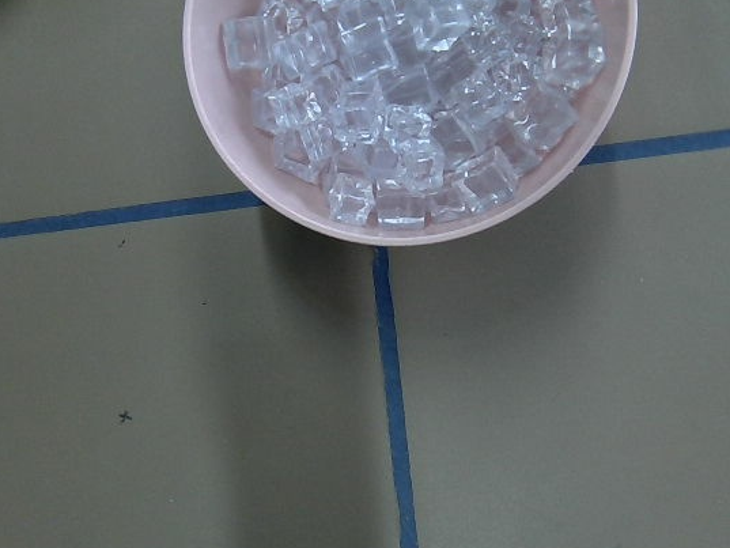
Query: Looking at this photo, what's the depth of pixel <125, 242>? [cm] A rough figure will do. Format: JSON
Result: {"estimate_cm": 39}
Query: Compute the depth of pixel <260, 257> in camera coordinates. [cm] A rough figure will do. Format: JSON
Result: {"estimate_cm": 38}
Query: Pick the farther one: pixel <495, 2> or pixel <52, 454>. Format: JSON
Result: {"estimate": "pixel <52, 454>"}
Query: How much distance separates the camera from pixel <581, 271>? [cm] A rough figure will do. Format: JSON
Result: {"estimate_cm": 36}
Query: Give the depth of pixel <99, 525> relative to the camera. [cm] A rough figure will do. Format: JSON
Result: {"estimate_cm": 38}
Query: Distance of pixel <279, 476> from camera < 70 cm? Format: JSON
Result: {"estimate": true}
